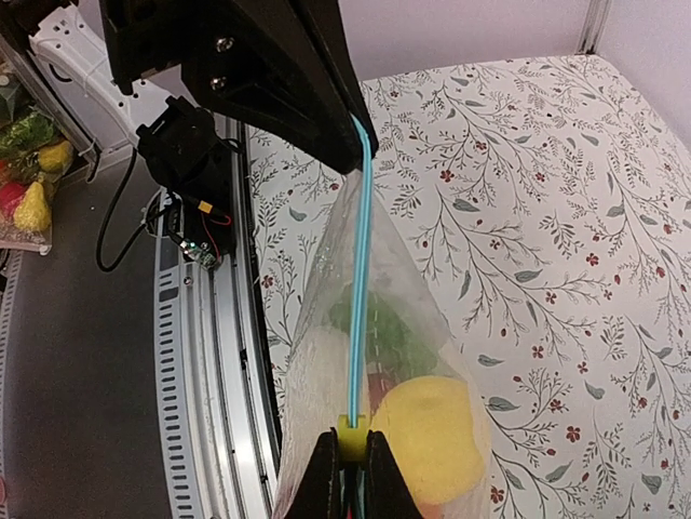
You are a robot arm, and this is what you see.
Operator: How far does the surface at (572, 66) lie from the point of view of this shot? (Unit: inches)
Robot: About 20.9in from the camera.
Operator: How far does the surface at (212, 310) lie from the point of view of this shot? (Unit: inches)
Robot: The depth is 15.7in.
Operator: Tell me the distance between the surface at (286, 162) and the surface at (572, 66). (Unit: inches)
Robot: 21.7in
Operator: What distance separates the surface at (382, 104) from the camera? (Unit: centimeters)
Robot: The depth is 52.1cm.
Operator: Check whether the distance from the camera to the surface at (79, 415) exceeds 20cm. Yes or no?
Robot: Yes
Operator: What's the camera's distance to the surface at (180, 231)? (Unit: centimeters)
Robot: Looks like 43.6cm.
